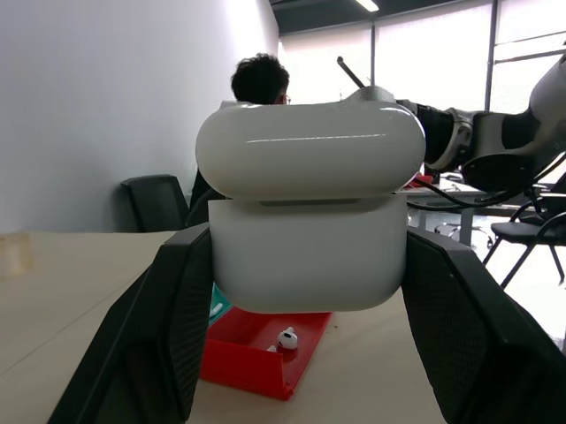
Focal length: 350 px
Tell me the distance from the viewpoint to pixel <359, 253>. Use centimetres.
8.6 cm

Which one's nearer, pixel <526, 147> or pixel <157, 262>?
pixel <157, 262>

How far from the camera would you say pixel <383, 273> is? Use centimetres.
8.6 cm

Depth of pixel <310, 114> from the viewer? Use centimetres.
7.9 cm

